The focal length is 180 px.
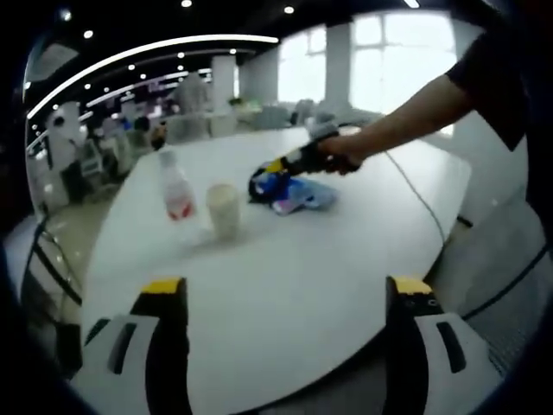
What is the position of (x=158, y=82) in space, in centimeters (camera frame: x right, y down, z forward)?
(-200.7, -193.2, 194.4)

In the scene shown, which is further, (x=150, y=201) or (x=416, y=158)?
(x=416, y=158)

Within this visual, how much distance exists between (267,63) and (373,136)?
212.11 inches

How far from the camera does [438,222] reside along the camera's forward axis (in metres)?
0.358

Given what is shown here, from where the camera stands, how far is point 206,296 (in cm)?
22.0

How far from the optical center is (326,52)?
2.469 meters

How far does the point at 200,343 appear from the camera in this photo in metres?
0.158

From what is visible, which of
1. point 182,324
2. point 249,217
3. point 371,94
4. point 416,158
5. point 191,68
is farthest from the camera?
point 191,68

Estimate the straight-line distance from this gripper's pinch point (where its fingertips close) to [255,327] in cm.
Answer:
12.6

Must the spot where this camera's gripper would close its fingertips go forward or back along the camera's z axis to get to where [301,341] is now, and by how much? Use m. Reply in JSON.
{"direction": "forward", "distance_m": 0.049}

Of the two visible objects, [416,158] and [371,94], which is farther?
[371,94]

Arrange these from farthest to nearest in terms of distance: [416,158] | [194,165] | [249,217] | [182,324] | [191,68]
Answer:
[191,68]
[416,158]
[194,165]
[249,217]
[182,324]

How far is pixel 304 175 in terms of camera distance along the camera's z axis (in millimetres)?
572

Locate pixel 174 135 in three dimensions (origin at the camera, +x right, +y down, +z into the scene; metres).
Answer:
(-1.468, -0.908, 2.025)

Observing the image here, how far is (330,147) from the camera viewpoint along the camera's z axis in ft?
1.125

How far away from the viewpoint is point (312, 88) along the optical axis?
10.627 feet

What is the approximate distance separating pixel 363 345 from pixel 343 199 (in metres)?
0.349

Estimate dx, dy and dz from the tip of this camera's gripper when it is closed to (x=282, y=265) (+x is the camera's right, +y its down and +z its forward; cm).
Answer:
(0.0, 4.8, 15.2)

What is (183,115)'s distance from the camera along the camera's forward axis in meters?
2.111

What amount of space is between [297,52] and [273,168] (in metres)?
4.295

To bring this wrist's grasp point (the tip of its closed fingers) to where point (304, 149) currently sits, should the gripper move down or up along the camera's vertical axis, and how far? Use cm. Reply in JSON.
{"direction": "up", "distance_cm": 16.1}

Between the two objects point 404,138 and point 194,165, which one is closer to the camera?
point 404,138

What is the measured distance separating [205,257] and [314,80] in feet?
12.711

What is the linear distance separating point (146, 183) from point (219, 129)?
2.716m

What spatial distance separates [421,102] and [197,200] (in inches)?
21.28

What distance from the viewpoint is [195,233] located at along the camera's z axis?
1.091 feet

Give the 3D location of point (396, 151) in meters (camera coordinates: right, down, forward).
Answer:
(0.674, -0.308, 0.923)
